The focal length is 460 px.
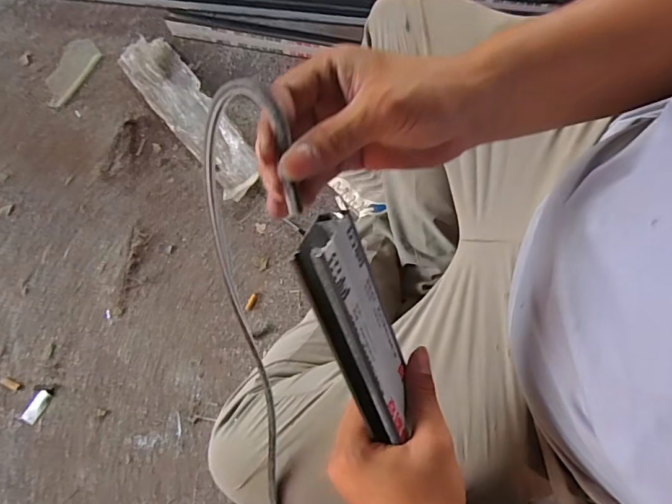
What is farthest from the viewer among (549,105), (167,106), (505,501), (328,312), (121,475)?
(167,106)

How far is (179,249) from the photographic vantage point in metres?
0.82

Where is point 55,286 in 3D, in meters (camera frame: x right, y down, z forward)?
(-0.484, 0.060, 0.813)

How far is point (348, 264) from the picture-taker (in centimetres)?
27.0

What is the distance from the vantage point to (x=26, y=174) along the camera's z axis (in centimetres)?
86.5

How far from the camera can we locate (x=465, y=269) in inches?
18.54

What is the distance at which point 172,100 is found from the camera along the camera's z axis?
87.5 cm

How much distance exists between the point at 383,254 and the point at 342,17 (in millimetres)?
502

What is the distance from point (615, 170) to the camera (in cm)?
29.5

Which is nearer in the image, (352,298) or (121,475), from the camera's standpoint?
(352,298)

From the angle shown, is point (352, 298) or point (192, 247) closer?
point (352, 298)

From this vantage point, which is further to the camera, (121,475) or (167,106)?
(167,106)

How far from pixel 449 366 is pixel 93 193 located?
0.71 m

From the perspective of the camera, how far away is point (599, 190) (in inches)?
11.70

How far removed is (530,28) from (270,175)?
0.642 feet

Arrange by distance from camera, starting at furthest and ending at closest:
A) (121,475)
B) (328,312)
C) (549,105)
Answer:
(121,475)
(549,105)
(328,312)

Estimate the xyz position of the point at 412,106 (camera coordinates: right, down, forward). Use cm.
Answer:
(4.2, -7.9, 24.6)

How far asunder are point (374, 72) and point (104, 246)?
2.349 ft

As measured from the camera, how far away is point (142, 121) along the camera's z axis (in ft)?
2.86

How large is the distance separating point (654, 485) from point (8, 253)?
0.96m

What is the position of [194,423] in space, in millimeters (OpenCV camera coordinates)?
(-229, 279, 751)

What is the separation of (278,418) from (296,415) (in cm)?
2.1

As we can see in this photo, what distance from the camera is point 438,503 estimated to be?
295 mm
